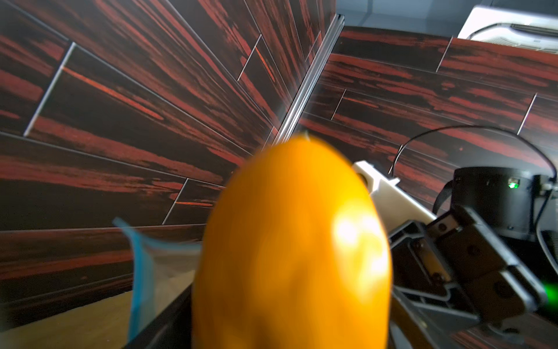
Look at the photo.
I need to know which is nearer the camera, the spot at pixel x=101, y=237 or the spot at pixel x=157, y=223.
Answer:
The spot at pixel x=101, y=237
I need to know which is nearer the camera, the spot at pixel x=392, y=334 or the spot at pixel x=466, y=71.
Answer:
The spot at pixel x=392, y=334
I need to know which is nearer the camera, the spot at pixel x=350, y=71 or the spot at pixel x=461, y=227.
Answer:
The spot at pixel x=461, y=227
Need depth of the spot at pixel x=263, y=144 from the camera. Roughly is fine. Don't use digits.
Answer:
Six hundred twenty-four millimetres
